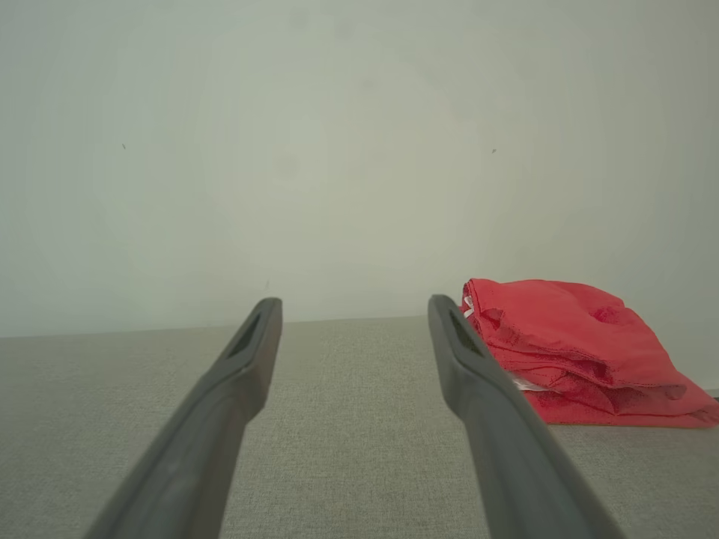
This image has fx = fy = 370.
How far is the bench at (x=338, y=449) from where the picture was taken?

It's 10.6 in away.

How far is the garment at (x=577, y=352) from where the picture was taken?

It's 11.1 in away.

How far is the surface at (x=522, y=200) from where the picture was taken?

It's 23.5 in away.

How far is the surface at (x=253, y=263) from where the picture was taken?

It's 25.3 in away.

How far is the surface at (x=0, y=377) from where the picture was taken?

It's 15.1 in away.

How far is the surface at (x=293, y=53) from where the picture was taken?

It's 21.6 in away.

